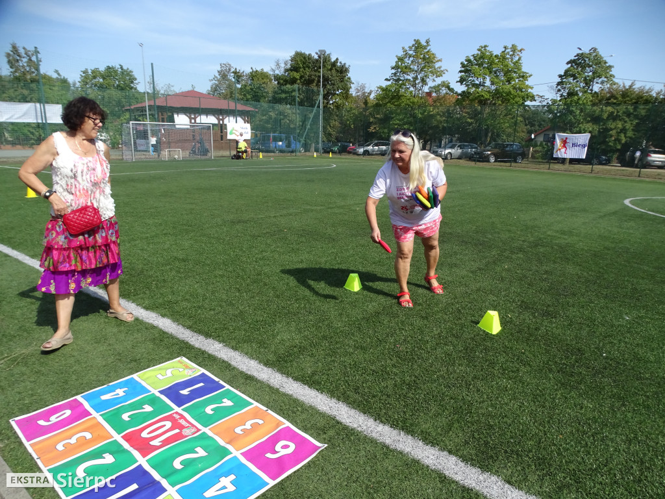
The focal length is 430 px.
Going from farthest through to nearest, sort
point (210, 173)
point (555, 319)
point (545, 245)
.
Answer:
1. point (210, 173)
2. point (545, 245)
3. point (555, 319)

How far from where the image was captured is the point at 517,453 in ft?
8.04

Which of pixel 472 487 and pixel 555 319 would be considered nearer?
pixel 472 487

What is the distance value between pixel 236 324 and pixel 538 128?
31.0m

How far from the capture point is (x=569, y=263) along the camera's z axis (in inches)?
247

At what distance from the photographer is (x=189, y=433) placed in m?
2.52

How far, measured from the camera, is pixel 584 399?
2994 mm

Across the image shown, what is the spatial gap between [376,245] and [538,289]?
258cm

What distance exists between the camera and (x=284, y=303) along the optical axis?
175 inches

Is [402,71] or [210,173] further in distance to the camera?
[402,71]

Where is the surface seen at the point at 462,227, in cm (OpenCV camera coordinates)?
(260, -43, 848)

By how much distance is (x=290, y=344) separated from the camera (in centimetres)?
359

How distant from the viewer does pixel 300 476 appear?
2234 millimetres

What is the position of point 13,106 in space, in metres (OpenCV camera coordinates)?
(-16.57, -7.45, 22.11)

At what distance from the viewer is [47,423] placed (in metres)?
2.54

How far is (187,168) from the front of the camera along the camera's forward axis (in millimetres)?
19922

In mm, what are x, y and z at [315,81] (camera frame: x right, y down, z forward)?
(-2149, -20967, 53094)

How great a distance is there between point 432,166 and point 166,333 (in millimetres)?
2954

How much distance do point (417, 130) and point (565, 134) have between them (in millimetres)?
11266

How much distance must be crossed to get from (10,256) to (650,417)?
7.23 metres

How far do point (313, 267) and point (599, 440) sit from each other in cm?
372

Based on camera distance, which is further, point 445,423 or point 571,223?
point 571,223

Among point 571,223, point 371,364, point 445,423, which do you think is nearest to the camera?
point 445,423
